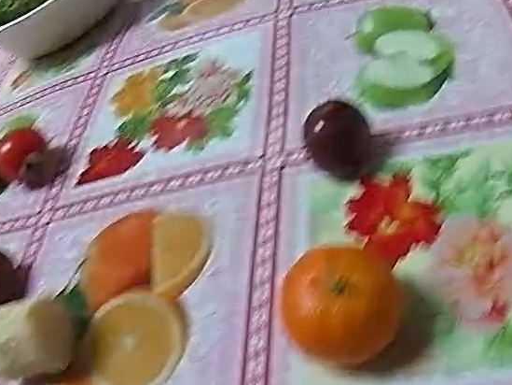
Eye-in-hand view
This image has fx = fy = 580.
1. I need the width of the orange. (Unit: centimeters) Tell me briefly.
Maybe 3.5 centimetres.
